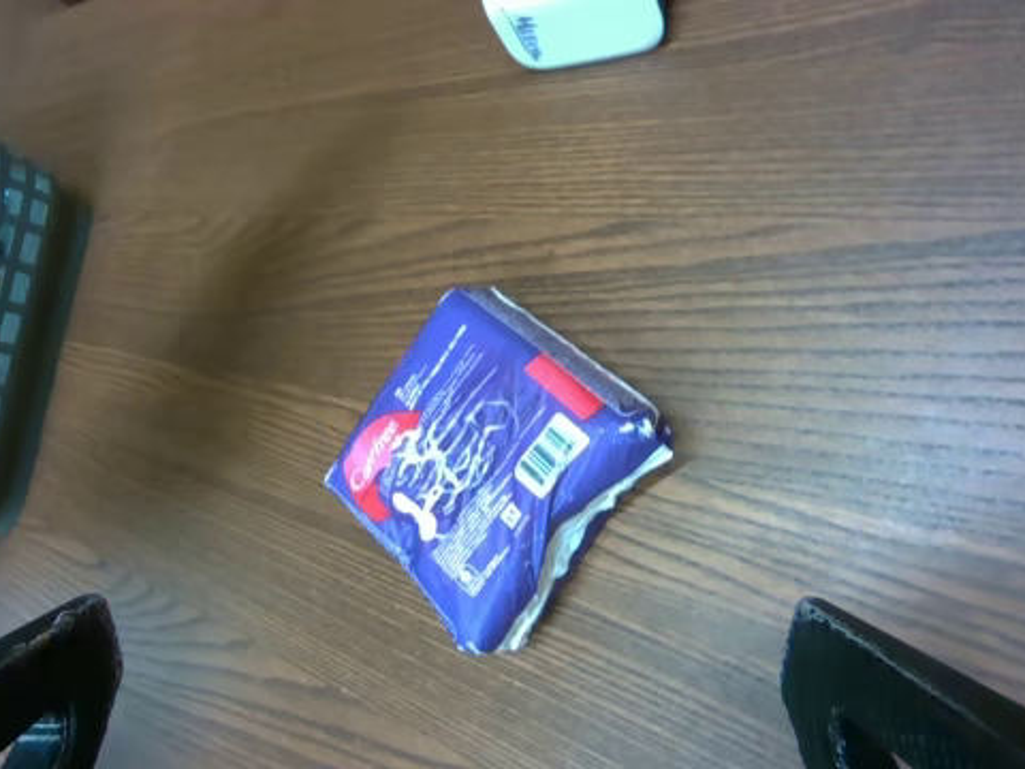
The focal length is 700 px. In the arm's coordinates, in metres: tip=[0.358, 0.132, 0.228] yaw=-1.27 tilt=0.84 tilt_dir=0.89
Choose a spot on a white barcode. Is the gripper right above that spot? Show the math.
White barcode: pixel (564, 438)
Spot straight below the gripper: (745, 578)
Error right in the image ≈ -0.056 m
Error up in the image ≈ 0.056 m
Image right, in the arm's axes = (cos(yaw), sin(yaw)) = (cos(-1.27), sin(-1.27)) = (0.296, -0.955)
Image up, in the arm's axes = (-sin(yaw), cos(yaw)) = (0.955, 0.296)
Move = error right * image right + error up * image up = -0.056 * (0.296, -0.955) + 0.056 * (0.955, 0.296) = (0.037, 0.070) m
New position = tip + move = (0.358, 0.132) + (0.037, 0.070) = (0.395, 0.202) m
Length of the move = sqrt(0.037^2 + 0.070^2) = 0.079 m
Lined up (within 0.02 m)? 0.079 >= 0.02, so no
